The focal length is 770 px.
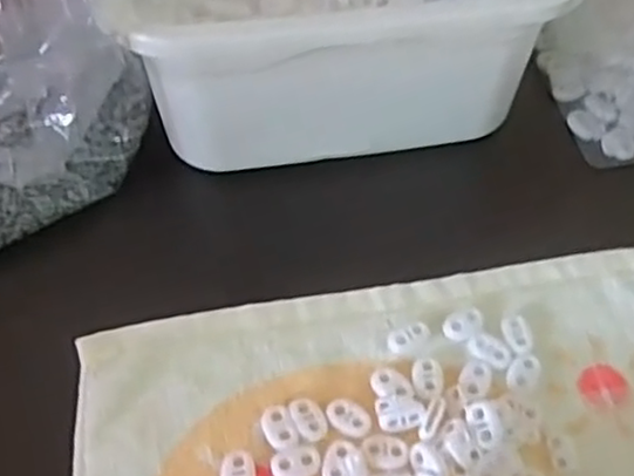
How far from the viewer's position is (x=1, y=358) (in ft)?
1.899

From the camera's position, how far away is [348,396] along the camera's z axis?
0.373 meters

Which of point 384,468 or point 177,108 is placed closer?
point 384,468

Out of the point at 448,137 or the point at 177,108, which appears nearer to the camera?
the point at 177,108

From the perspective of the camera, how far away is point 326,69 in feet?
1.353

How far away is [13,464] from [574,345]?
398 mm

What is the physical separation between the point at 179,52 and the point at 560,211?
0.891 ft

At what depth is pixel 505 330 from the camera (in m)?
0.390

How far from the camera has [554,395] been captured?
0.372m

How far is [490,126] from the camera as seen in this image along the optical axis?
46.6 centimetres

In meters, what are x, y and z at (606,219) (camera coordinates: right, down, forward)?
(0.186, -0.012, 0.488)

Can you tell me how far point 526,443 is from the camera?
357 mm

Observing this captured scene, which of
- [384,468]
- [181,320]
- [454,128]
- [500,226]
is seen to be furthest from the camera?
[500,226]

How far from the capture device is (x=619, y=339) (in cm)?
39.1

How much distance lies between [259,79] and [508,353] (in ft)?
0.623

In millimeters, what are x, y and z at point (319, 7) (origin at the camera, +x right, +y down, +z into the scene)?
(2, -121, 405)

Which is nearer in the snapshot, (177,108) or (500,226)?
(177,108)

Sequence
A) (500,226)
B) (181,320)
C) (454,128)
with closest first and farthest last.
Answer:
(181,320) → (454,128) → (500,226)

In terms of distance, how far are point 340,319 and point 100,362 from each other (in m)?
0.121

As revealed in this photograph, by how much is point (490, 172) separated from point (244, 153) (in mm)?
177

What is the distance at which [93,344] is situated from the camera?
0.391 m

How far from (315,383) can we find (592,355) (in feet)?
0.462

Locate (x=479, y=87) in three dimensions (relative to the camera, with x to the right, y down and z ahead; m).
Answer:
(0.094, -0.087, 0.439)
